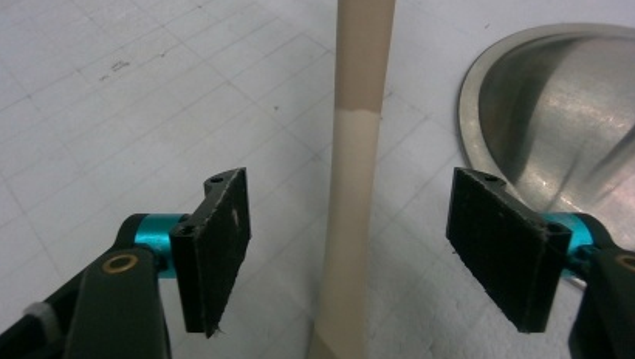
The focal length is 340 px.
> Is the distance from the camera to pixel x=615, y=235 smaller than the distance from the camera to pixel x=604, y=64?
yes
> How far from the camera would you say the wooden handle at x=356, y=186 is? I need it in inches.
4.8 inches, roughly.
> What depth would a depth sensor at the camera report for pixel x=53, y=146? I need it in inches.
It's 5.4 inches away.
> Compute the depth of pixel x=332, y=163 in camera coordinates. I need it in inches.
About 5.1 inches from the camera.
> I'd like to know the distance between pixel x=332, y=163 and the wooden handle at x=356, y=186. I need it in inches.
0.5 inches
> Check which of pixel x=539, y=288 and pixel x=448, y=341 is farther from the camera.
My answer is pixel x=448, y=341.
